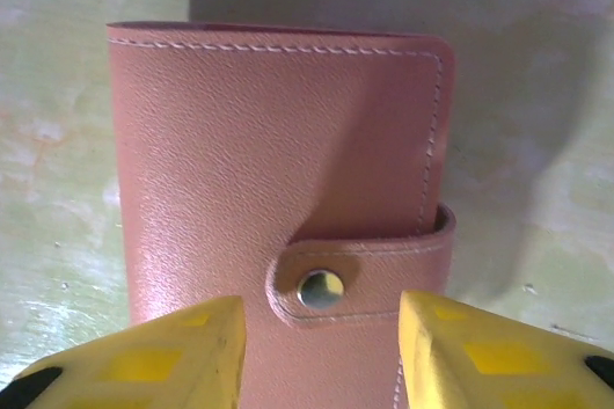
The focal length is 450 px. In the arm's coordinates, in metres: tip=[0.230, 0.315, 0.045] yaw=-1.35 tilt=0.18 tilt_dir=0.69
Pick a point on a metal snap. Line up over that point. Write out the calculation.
Metal snap: pixel (321, 289)
Spot straight below the gripper: (323, 301)
Gap right in the image ≈ 0.000 m
Gap up in the image ≈ 0.003 m
Image right, in the arm's axes = (cos(yaw), sin(yaw)) = (cos(-1.35), sin(-1.35)) = (0.219, -0.976)
Image up, in the arm's axes = (-sin(yaw), cos(yaw)) = (0.976, 0.219)
Move = gap right × image right + gap up × image up = 0.000 × (0.219, -0.976) + 0.003 × (0.976, 0.219) = (0.003, 0.001) m
Target = tip + move = (0.230, 0.315) + (0.003, 0.001) = (0.233, 0.316) m
Distance to move = √(0.003² + 0.001²) = 0.003 m
Lined up to begin with (within 0.02 m)? 0.003 < 0.02, so yes
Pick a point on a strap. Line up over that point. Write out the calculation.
Strap: pixel (402, 248)
Spot straight below the gripper: (323, 301)
Gap right in the image ≈ 0.017 m
Gap up in the image ≈ 0.011 m
Image right, in the arm's axes = (cos(yaw), sin(yaw)) = (cos(-1.35), sin(-1.35)) = (0.219, -0.976)
Image up, in the arm's axes = (-sin(yaw), cos(yaw)) = (0.976, 0.219)
Move = gap right × image right + gap up × image up = 0.017 × (0.219, -0.976) + 0.011 × (0.976, 0.219) = (0.014, -0.014) m
Target = tip + move = (0.230, 0.315) + (0.014, -0.014) = (0.244, 0.301) m
Distance to move = √(0.014² + (-0.014)²) = 0.01980 m
Lined up to begin with (within 0.02 m)? 0.01980 < 0.02, so yes
